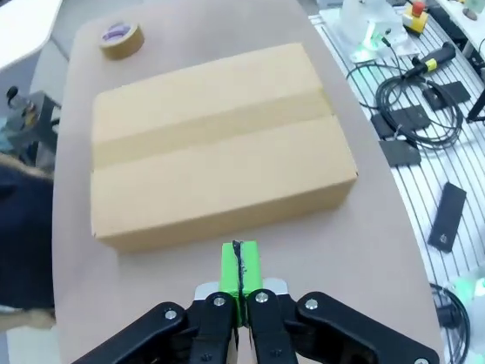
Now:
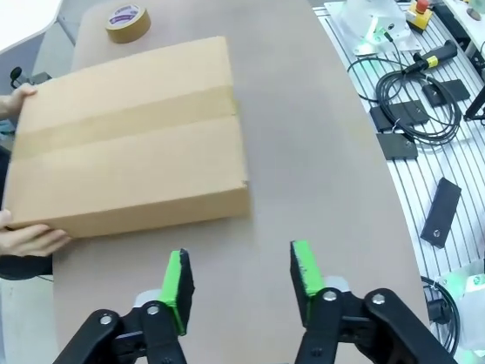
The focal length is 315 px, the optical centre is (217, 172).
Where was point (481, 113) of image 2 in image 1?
[482, 114]
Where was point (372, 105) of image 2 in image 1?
[372, 113]
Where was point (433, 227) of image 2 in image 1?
[439, 232]
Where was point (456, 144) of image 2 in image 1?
[459, 148]
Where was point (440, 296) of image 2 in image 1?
[449, 301]
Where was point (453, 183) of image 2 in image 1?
[458, 187]
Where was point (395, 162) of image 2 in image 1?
[399, 169]
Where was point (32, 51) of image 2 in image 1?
[28, 70]
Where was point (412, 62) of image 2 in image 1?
[411, 66]
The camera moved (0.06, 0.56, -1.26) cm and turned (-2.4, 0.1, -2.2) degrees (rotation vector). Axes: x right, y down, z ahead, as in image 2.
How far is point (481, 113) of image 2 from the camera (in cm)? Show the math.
Match in image 1: (482, 114)
Lens distortion: too large to triangulate
Estimated depth ≈ 62.3 cm
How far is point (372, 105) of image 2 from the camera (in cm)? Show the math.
Match in image 1: (372, 113)
Lens distortion: too large to triangulate
Estimated depth ≈ 68.7 cm
